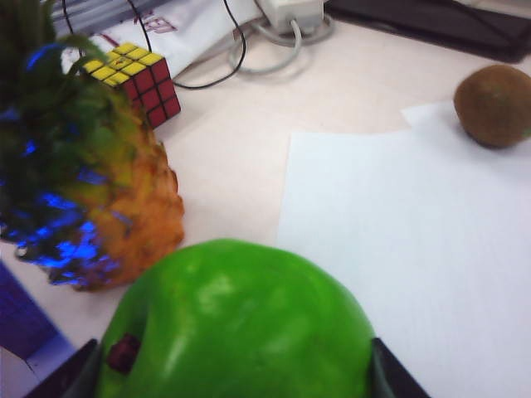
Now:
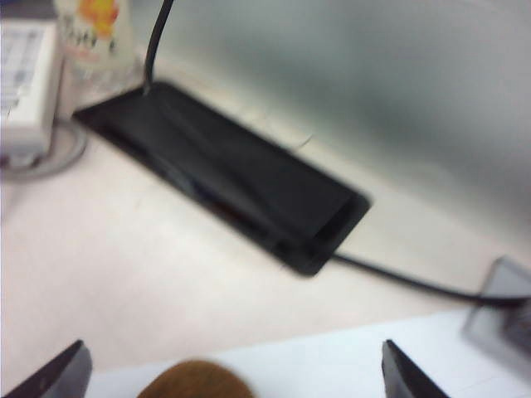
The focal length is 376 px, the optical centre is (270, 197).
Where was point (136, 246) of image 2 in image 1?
[397, 60]
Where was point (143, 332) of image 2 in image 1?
[428, 88]
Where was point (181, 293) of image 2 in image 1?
[440, 73]
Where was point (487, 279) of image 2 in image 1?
out of view
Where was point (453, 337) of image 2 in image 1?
out of view
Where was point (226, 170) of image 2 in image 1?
[433, 19]
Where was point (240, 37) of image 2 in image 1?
out of view
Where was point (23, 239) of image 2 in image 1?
[329, 65]
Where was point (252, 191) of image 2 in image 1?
[458, 25]
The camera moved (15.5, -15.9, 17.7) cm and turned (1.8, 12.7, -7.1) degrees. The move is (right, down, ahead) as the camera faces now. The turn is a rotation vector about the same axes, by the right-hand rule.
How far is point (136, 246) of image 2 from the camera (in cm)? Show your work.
Same point in image 1: (397, 60)
Lens distortion: small
Without the rotation = (397, 60) rotated by (-1.8, -12.7, 7.1) degrees = (323, 91)
Disparity in x = 323 − 136 = 187 px
Pixels from centre = 323 − 270 = 53 px
Depth = (focal length × move right − pixels from centre × move ahead) ÷ disparity = (376 × 15.5 − 53 × 17.7) ÷ 187 = (5828 − 938.1) ÷ 187 = 4889.9 ÷ 187 = 26.1 cm
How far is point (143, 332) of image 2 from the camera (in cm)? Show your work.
Same point in image 1: (428, 88)
Lens distortion: small
Without the rotation = (428, 88) rotated by (-1.8, -12.7, 7.1) degrees = (347, 121)
Disparity in y = 121 − 332 = -211 px
Pixels from centre = 121 − 197 = -76 px
Depth = (focal length × move down − pixels from centre × move ahead) ÷ disparity = (376 × (-15.9) − (-76) × 17.7) ÷ (-211) = (-5978.4 − (-1345.2)) ÷ (-211) = -4633.2 ÷ (-211) = 22.0 cm
